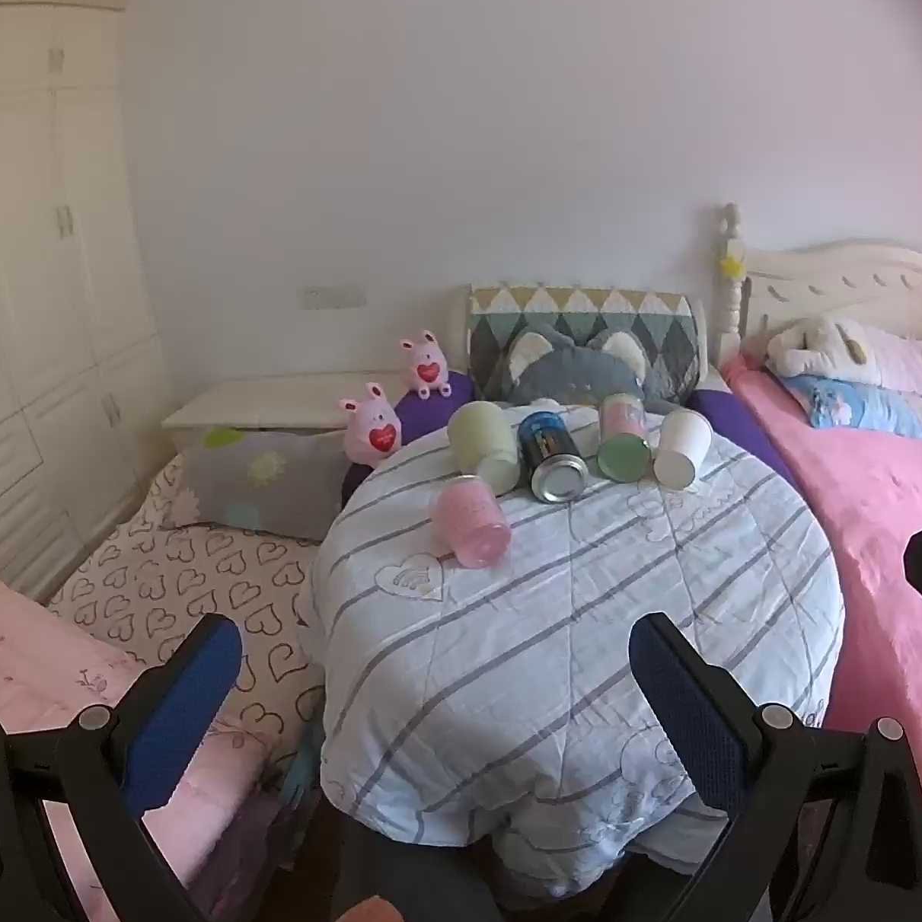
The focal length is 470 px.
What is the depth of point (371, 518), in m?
0.52
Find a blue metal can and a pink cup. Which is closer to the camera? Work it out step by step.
Blue metal can: pixel (554, 467), depth ≈ 48.7 cm
Pink cup: pixel (470, 521), depth ≈ 41.8 cm
Compare the depths: 41.8 < 48.7
Closer to the camera: pink cup
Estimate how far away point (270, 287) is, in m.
1.61
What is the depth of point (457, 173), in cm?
123.6
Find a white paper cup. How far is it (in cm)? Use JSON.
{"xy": [685, 439], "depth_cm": 49.8}
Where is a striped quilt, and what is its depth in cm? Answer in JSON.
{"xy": [482, 704], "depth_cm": 31.2}
